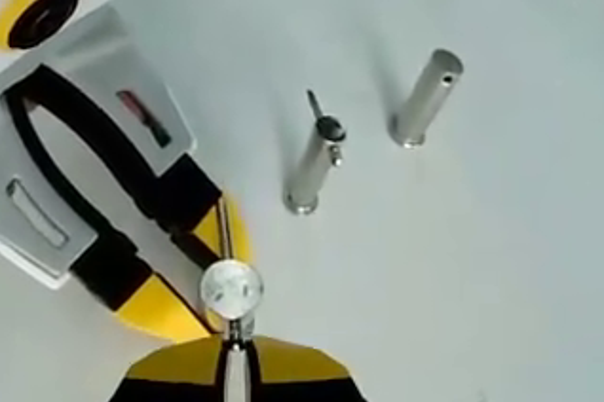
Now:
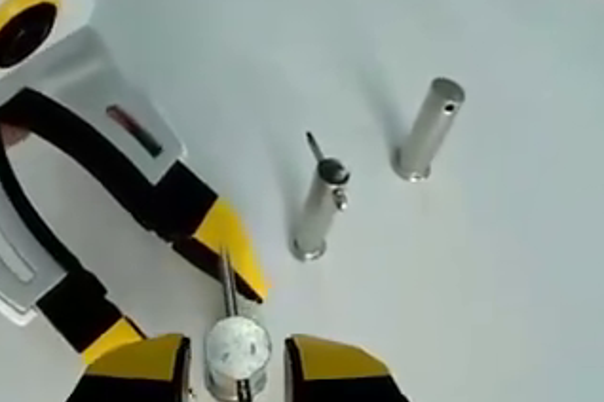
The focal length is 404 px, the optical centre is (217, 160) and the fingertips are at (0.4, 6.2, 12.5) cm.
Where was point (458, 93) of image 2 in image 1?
[457, 66]
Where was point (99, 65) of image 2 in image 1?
[117, 45]
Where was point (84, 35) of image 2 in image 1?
[104, 12]
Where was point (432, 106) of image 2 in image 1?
[430, 77]
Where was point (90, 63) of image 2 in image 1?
[108, 43]
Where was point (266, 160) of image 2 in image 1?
[266, 115]
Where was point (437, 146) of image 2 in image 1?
[434, 115]
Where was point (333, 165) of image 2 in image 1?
[331, 123]
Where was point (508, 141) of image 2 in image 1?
[503, 118]
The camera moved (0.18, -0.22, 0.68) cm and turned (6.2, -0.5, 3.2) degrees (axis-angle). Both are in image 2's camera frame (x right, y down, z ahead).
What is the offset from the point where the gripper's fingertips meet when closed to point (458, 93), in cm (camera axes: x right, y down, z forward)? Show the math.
Same point in image 1: (457, 66)
Lens distortion: too large to triangulate
Depth ≈ 18.0 cm
Right of the camera ≈ 12.5 cm
Down from the camera ≈ -3.5 cm
From the fingertips = (right, down, depth) - fingertips = (12.5, -3.5, 18.0) - (0.4, 6.2, 12.5) = (12.1, -9.7, 5.5) cm
If I closed now, would that point be between the fingertips? no
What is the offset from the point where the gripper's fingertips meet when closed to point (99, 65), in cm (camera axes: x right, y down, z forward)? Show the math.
Same point in image 1: (117, 45)
Lens distortion: too large to triangulate
Depth ≈ 14.7 cm
Right of the camera ≈ -4.5 cm
Down from the camera ≈ -3.7 cm
From the fingertips = (right, down, depth) - fingertips = (-4.5, -3.7, 14.7) - (0.4, 6.2, 12.5) = (-4.9, -9.9, 2.2) cm
If I closed now, would that point be between the fingertips? no
